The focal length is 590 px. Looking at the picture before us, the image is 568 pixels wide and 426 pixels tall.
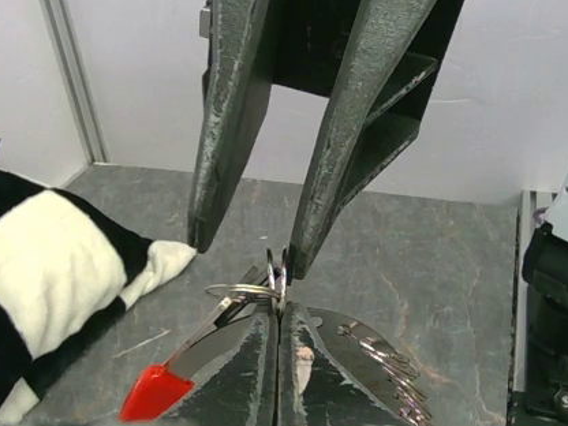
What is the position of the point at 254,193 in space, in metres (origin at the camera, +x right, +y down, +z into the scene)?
(-0.046, -0.030, 0.916)

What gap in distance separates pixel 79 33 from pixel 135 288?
483 millimetres

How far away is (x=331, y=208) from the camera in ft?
0.45

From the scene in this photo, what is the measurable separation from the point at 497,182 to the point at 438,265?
20.1cm

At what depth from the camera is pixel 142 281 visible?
2.344ft

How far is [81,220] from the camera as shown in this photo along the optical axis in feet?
2.11

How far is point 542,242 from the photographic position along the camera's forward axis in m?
0.53

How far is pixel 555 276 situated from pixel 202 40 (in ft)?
2.02

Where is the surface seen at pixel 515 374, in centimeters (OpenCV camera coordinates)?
(23.2, 16.3, 58.2)

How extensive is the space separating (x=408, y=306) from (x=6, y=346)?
42.5 cm

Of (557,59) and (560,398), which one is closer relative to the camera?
(560,398)

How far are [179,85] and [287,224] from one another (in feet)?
1.00

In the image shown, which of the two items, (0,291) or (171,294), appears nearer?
(0,291)

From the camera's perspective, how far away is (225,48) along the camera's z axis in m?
0.14

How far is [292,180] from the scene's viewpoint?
97.7 centimetres

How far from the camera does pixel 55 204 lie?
63.6 cm

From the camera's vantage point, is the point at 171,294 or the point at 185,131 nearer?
the point at 171,294

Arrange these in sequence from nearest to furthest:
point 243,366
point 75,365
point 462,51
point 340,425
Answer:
point 340,425, point 243,366, point 75,365, point 462,51

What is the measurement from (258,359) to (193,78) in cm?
88.3

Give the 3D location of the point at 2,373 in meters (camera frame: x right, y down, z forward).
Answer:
(-0.259, 0.148, 0.535)

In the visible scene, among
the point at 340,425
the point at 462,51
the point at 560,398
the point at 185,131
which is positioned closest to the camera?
the point at 340,425

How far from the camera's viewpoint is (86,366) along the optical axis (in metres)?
0.63

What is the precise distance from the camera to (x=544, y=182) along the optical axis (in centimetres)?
83.6
